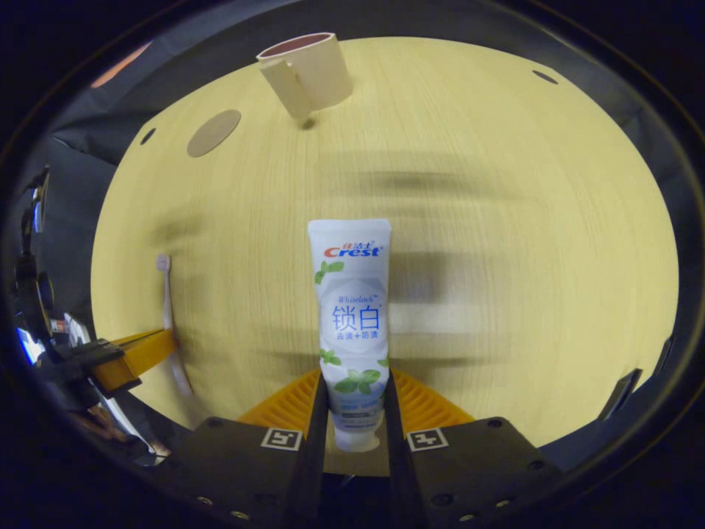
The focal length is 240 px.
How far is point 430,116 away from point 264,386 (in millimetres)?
298

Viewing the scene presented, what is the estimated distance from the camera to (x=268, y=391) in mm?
161

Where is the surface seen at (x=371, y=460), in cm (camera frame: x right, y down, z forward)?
(1.7, 18.3, 13.6)

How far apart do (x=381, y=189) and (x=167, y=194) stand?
248 mm

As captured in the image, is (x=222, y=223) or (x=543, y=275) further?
(x=222, y=223)

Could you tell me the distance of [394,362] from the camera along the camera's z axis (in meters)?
0.147

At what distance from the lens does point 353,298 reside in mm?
113

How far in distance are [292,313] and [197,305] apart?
0.328 feet

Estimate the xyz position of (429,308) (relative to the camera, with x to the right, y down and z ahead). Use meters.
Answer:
(0.050, 0.031, 0.148)

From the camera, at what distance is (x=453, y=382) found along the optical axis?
0.453 ft

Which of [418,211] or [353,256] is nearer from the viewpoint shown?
[353,256]

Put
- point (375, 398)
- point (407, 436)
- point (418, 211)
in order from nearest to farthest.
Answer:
point (407, 436), point (375, 398), point (418, 211)

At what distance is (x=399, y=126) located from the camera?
17.5 cm

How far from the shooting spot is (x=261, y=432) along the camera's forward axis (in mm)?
60

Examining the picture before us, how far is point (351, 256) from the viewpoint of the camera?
11.5 cm

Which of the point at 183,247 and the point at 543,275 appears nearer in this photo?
the point at 543,275

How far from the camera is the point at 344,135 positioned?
0.593 ft

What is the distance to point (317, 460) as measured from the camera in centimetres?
6.0

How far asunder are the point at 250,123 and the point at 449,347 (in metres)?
0.304

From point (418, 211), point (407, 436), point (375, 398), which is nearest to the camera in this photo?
point (407, 436)

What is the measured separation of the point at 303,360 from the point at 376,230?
0.117 m

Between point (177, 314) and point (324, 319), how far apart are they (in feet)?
0.597

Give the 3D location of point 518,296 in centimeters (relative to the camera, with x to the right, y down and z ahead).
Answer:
(11.5, 2.2, 13.7)
